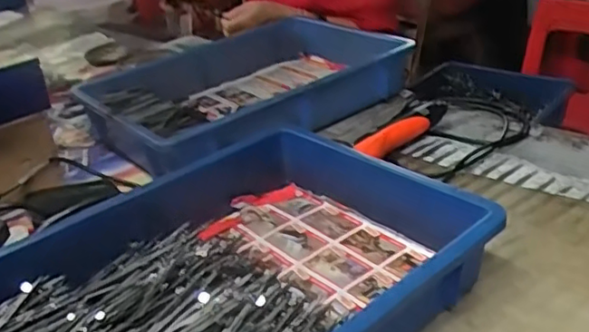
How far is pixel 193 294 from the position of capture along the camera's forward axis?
47.3cm

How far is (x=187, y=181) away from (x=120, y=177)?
0.525 feet

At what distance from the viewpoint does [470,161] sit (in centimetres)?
72.8

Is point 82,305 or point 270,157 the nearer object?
point 82,305

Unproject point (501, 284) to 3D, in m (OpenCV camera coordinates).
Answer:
(0.185, 0.106, 0.544)

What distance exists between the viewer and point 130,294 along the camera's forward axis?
48.9cm

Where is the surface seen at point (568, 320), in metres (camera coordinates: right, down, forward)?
(0.224, 0.126, 0.497)

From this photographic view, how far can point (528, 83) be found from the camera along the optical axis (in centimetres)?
122.6

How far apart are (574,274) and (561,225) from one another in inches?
3.04

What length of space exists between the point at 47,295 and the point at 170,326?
11.0 centimetres

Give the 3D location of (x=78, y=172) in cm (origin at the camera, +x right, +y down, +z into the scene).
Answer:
(-28.4, 0.9, 80.0)

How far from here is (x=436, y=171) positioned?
0.713 metres

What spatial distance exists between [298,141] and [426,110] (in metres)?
0.232

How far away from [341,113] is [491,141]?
20.6 centimetres

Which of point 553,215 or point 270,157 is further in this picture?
point 270,157

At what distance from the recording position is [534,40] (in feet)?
6.549

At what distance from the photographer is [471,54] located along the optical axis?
7.274 feet

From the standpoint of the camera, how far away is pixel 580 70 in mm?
2114

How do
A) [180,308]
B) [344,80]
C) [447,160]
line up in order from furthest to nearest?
1. [344,80]
2. [447,160]
3. [180,308]

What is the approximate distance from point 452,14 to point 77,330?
195.6 centimetres

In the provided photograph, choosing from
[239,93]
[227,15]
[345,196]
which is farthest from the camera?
[227,15]

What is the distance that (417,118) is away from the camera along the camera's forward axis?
766mm

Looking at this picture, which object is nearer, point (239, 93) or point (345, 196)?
point (345, 196)
